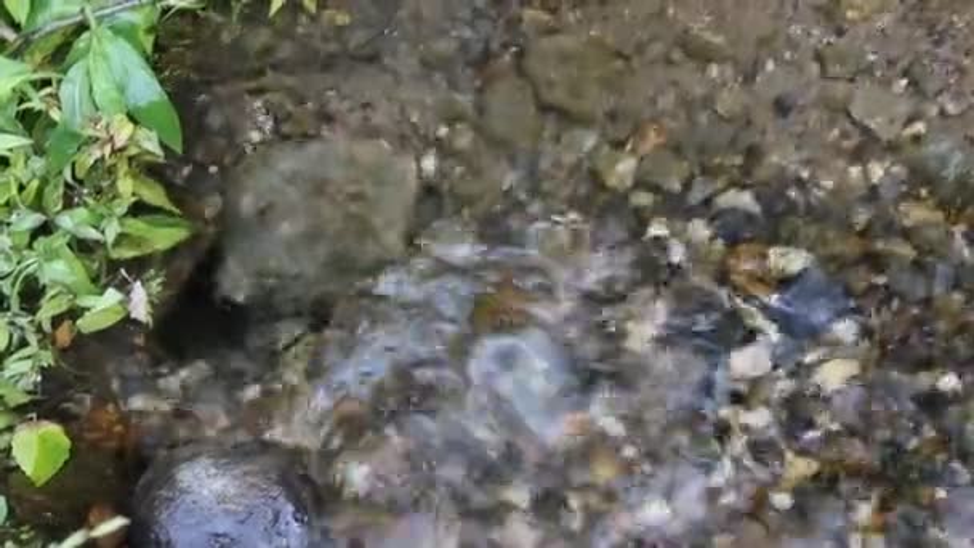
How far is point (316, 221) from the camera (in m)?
2.221
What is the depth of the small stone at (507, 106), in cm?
233.4
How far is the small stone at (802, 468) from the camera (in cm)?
203.1
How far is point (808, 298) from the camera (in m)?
2.158
